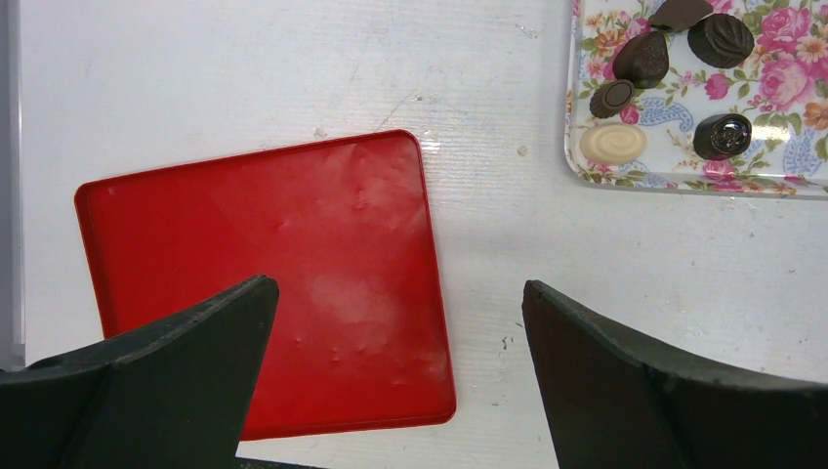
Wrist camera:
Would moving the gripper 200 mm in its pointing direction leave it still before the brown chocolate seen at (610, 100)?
no
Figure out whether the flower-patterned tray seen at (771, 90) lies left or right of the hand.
right
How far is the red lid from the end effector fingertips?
approx. 166 mm
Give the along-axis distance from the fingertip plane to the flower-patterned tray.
approx. 156 mm
